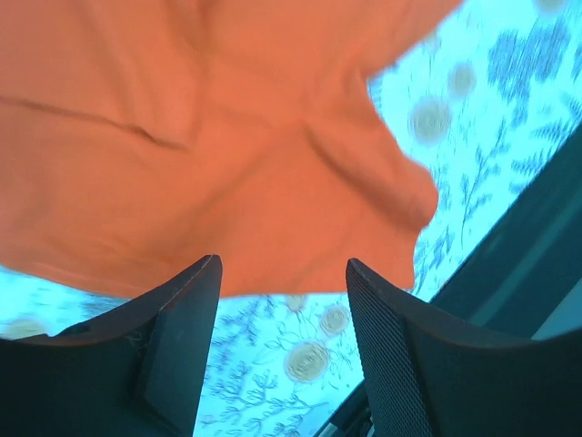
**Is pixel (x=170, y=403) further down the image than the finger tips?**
yes

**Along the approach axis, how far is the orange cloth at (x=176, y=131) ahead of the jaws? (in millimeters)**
111

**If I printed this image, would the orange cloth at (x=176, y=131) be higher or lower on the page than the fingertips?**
higher

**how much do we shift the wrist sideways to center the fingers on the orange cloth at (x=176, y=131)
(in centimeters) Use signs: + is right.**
-6.9

